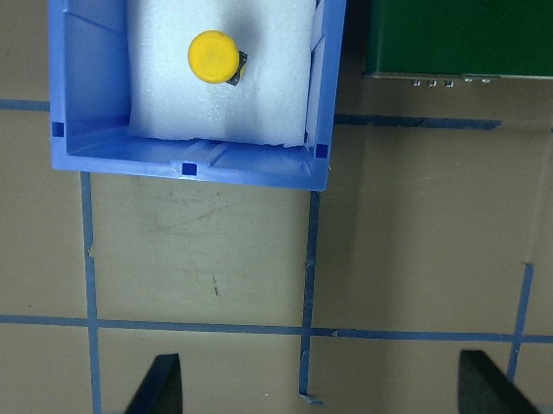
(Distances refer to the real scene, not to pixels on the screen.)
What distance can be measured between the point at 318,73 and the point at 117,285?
0.321 meters

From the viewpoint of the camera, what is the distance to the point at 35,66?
447 mm

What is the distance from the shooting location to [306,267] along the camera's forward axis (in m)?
0.497

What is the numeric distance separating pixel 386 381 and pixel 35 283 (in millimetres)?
412

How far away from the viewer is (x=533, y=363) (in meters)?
0.524

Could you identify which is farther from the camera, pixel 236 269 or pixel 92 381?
pixel 92 381

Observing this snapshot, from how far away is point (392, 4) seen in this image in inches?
14.36

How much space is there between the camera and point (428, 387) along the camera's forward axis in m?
0.532

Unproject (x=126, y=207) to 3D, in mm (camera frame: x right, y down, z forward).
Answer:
(-158, 1, 482)

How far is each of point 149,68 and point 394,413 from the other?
0.469 metres

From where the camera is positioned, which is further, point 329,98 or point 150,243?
point 150,243

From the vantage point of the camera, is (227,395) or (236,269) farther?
(227,395)

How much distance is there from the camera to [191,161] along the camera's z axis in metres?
0.336

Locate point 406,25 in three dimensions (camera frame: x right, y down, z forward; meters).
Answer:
(0.106, -0.148, 0.368)

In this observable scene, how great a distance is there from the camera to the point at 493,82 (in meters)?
0.449

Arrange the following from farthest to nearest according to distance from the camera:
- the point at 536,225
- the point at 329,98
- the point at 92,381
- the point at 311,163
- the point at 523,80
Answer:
the point at 92,381 > the point at 536,225 > the point at 523,80 > the point at 311,163 > the point at 329,98

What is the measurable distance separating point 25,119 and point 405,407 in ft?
1.726

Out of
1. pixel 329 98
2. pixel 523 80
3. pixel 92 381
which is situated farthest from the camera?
pixel 92 381

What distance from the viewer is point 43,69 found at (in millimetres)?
448

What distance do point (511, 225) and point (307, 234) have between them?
0.717 ft

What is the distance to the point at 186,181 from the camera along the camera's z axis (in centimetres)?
47.5

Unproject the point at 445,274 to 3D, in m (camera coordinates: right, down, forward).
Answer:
(0.186, 0.074, 0.498)

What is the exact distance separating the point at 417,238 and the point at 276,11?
271 millimetres
